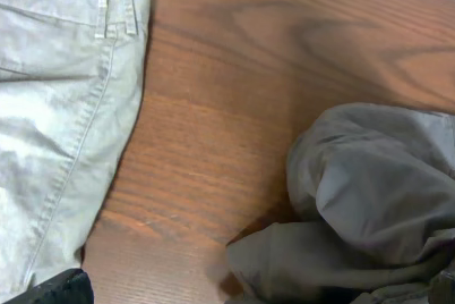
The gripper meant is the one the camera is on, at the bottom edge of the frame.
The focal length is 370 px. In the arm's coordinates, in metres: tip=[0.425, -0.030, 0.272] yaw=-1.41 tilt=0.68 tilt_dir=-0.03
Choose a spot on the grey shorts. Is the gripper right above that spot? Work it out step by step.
Grey shorts: pixel (20, 52)
Where the gripper would land: (219, 251)
Gap right in the picture ≈ -0.197 m
Gap up in the picture ≈ 0.183 m
Picture right, in the arm's axes = (cos(yaw), sin(yaw)) = (cos(-1.41), sin(-1.41)) = (0.160, -0.987)
Picture up, in the arm's axes = (-sin(yaw), cos(yaw)) = (0.987, 0.160)
Move = gap right × picture right + gap up × picture up = -0.197 × (0.160, -0.987) + 0.183 × (0.987, 0.160) = (0.149, 0.224) m
Goal = tip + move = (0.425, -0.030) + (0.149, 0.224) = (0.574, 0.194) m
Distance to move = √(0.149² + 0.224²) = 0.269 m
Lined up (within 0.02 m)? 0.269 ≥ 0.02, so no
